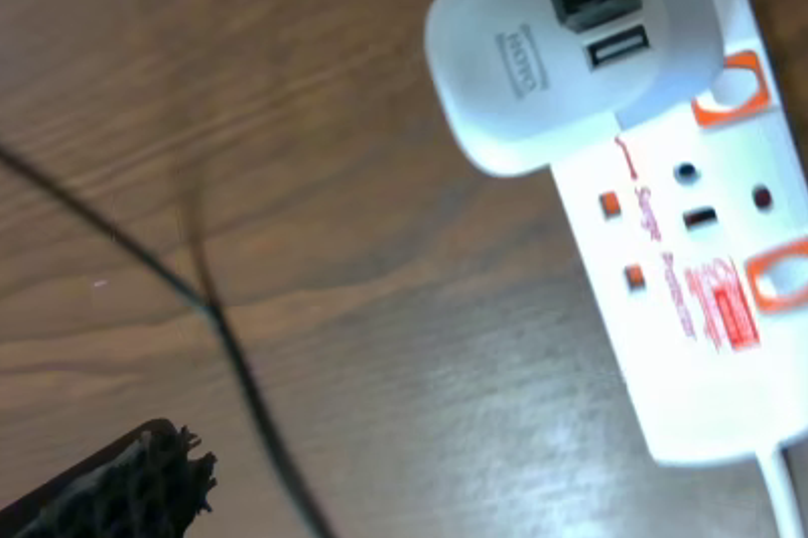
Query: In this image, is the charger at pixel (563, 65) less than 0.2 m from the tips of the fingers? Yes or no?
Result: Yes.
